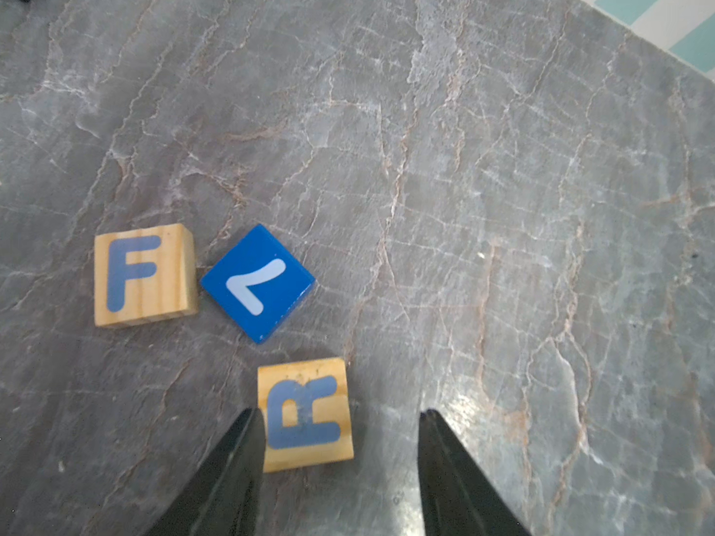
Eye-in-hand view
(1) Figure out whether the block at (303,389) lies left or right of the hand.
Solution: Left.
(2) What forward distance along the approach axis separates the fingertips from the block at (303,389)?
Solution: Around 0.015 metres.
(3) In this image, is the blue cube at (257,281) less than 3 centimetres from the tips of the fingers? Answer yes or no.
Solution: No.
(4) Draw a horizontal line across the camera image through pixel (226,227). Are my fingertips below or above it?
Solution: Below.
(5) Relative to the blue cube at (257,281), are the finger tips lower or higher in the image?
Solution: Lower.
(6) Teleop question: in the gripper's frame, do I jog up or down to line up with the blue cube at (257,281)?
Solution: Up.
